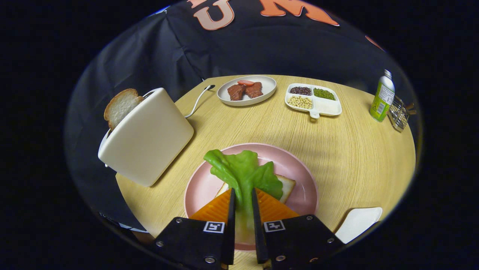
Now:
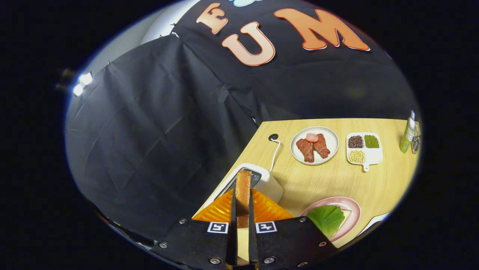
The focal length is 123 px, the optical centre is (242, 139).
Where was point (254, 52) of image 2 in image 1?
[216, 18]
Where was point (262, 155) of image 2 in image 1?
[191, 102]
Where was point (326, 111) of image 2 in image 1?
[276, 71]
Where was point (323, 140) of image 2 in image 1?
[259, 86]
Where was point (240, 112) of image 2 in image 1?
[190, 73]
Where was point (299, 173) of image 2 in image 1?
[220, 115]
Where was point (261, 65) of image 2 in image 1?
[218, 29]
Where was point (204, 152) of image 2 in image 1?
hidden
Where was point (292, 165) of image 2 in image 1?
[215, 108]
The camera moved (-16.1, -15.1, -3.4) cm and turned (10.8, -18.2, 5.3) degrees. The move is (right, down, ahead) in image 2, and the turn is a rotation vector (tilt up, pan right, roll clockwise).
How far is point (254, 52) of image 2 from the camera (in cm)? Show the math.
Same point in image 1: (216, 18)
Lens distortion: too large to triangulate
Depth by eye ≈ 52.6 cm
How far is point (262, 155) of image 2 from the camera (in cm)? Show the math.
Same point in image 1: (191, 102)
Lens distortion: too large to triangulate
Depth by eye ≈ 57.5 cm
